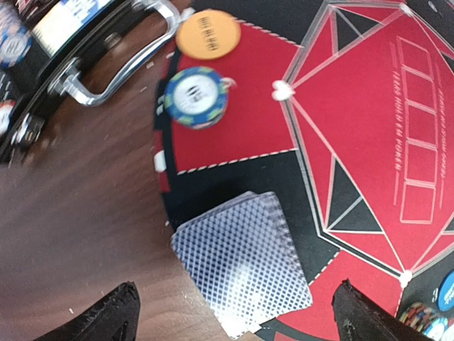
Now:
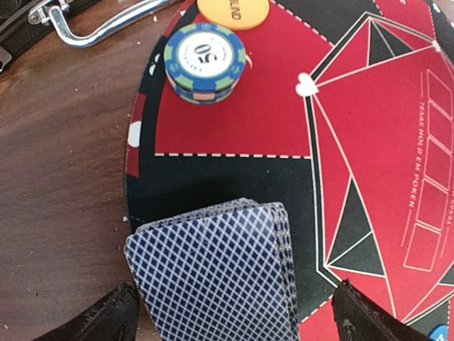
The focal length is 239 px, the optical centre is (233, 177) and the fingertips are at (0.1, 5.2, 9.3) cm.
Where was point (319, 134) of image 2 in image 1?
[301, 128]
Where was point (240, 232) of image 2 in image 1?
[246, 218]
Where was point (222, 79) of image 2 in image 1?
[213, 111]
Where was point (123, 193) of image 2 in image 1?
[162, 205]
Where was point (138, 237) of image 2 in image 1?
[179, 234]
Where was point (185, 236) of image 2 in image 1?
[210, 228]
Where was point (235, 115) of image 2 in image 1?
[230, 130]
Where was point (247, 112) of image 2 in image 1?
[238, 125]
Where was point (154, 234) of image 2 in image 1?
[189, 230]
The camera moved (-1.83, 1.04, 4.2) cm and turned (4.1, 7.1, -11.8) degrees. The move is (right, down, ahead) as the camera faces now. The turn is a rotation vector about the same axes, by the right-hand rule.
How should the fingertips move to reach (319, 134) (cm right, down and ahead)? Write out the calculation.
Match in image 1: (301, 128)
Lens distortion: small
Without the rotation = (301, 128) rotated by (-4.1, -7.1, 11.8) degrees = (276, 158)
Shift in x = 276 - 319 = -43 px
Pixels from centre = 276 - 233 = 43 px
Depth = (focal length · move right - pixels from centre · move ahead) / shift = (239 · (-1.83) - 43 · 4.2) / (-43) = (-437.37 - 180.6) / (-43) = -617.97 / (-43) = 14.4 cm
Right of the camera ≈ 5.5 cm
Down from the camera ≈ -2.7 cm
From the fingertips = (right, down, depth) - fingertips = (5.5, -2.7, 14.4) - (0.1, 5.2, 9.3) = (5.4, -7.9, 5.1) cm
Between the fingers? no
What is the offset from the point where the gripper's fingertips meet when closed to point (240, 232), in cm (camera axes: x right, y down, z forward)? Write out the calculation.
Match in image 1: (246, 218)
Lens distortion: small
Without the rotation = (246, 218) rotated by (-4.1, -7.1, 11.8) degrees = (206, 235)
Shift in x = 206 - 240 = -34 px
Pixels from centre = 206 - 233 = -27 px
Depth = (focal length · move right - pixels from centre · move ahead) / shift = (239 · (-1.83) - (-27) · 4.2) / (-34) = (-437.37 - (-113.4)) / (-34) = -323.97 / (-34) = 9.5 cm
Right of the camera = (x - centre x) · depth / focal length = (240 - 233) · 9.5 / 239 = 0.3 cm
Down from the camera = (y - centre y) · depth / focal length = (232 - 177) · 9.5 / 239 = 2.2 cm
From the fingertips = (right, down, depth) - fingertips = (0.3, 2.2, 9.5) - (0.1, 5.2, 9.3) = (0.2, -3.0, 0.2) cm
Between the fingers? no
